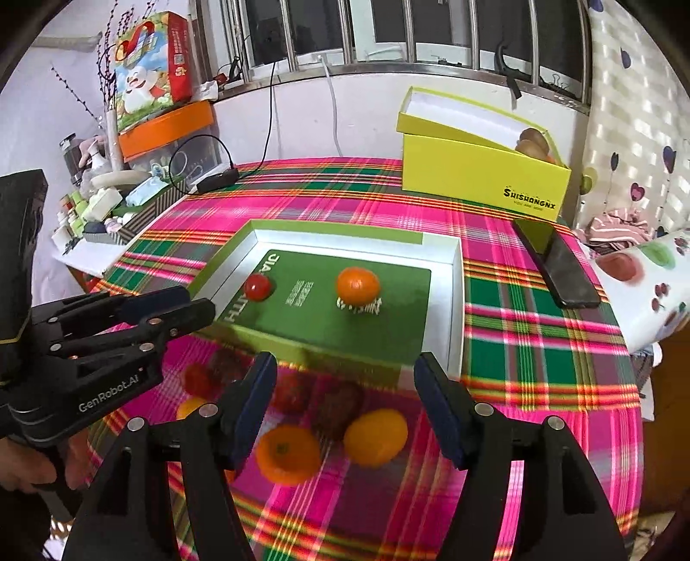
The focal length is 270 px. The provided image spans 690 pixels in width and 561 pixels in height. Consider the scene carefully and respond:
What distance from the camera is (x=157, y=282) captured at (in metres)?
0.300

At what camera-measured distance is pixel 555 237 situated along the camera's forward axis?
0.278m

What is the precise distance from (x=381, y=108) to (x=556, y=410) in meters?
0.615

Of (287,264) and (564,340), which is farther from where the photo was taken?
(287,264)

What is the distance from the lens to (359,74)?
447mm

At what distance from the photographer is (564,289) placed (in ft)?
0.701

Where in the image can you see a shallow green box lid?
(452, 302)

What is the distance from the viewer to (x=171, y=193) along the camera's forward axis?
0.499 meters

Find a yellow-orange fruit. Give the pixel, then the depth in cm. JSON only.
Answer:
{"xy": [375, 436], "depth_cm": 13.4}

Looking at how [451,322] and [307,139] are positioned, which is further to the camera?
[307,139]

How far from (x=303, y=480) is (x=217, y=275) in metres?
0.221

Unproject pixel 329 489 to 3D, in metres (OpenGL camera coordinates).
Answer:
(-0.009, -0.128, -0.134)

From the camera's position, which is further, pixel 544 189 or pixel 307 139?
pixel 307 139

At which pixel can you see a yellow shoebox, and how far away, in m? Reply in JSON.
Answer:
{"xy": [482, 173], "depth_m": 0.329}

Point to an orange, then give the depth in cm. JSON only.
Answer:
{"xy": [358, 285], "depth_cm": 21.8}

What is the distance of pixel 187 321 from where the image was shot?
0.452ft

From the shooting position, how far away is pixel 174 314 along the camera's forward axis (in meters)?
0.131

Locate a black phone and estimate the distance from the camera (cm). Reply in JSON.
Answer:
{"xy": [556, 268], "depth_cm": 23.7}

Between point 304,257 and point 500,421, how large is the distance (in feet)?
0.852

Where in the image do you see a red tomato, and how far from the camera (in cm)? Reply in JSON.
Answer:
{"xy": [258, 287], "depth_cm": 24.1}

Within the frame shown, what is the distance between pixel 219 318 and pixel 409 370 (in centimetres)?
18.7

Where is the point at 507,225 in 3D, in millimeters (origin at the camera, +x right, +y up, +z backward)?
(234, 92, -319)

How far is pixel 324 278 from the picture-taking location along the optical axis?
0.880 ft
